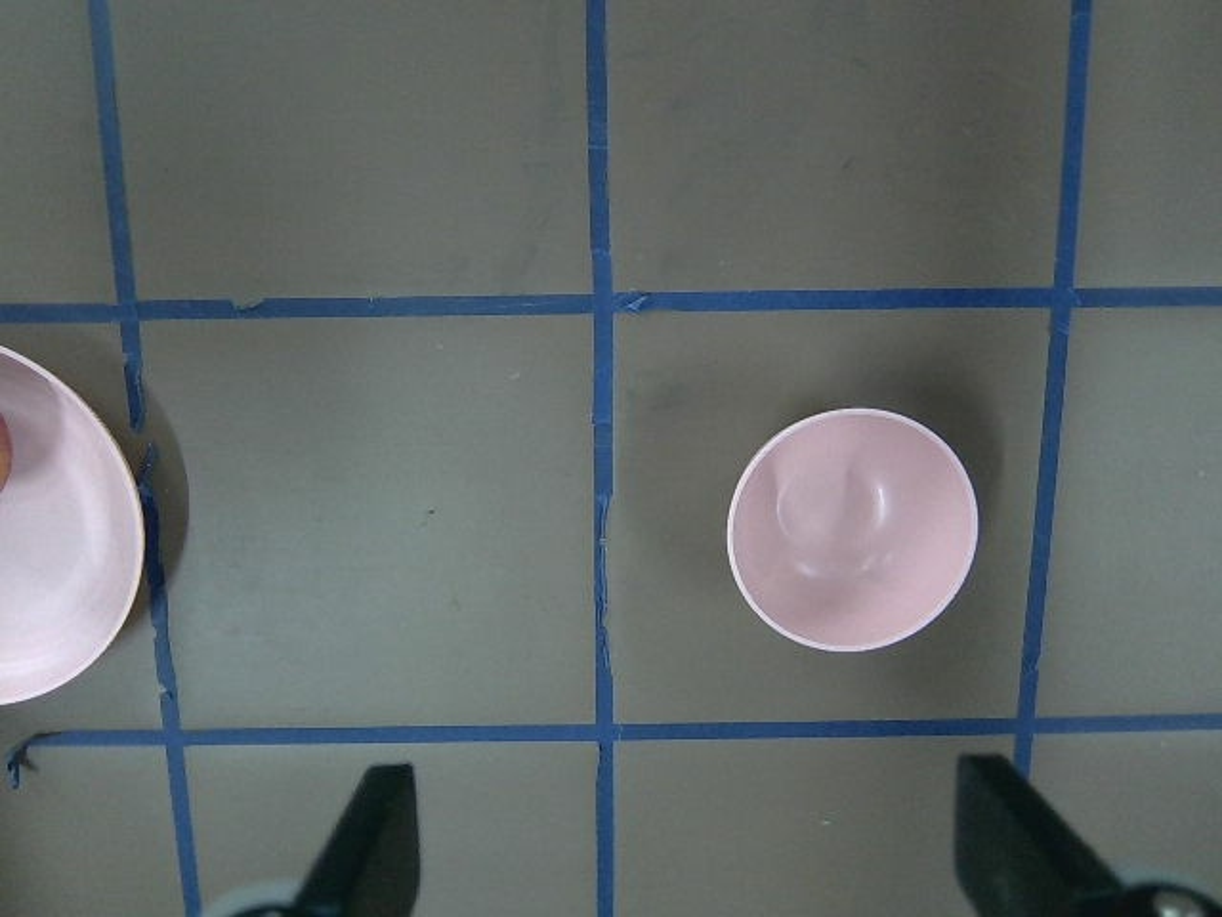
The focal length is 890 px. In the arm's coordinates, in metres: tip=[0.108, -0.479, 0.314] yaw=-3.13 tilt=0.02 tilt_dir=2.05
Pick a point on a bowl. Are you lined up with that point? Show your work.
Bowl: pixel (854, 530)
Spot straight below the gripper: (636, 497)
Error right in the picture ≈ 0.115 m
Error up in the picture ≈ -0.019 m
Picture right, in the arm's axes = (cos(yaw), sin(yaw)) = (cos(-3.13), sin(-3.13)) = (-1.000, -0.012)
Picture up, in the arm's axes = (-sin(yaw), cos(yaw)) = (0.012, -1.000)
Move = error right · picture right + error up · picture up = 0.115 · (-1.000, -0.012) + (-0.019) · (0.012, -1.000) = (-0.115, 0.018) m
Target = tip + move = (0.108, -0.479) + (-0.115, 0.018) = (-0.007, -0.461) m
Distance to move = √((-0.115)² + 0.018²) = 0.116 m
Lined up (within 0.02 m)? 0.116 ≥ 0.02, so no
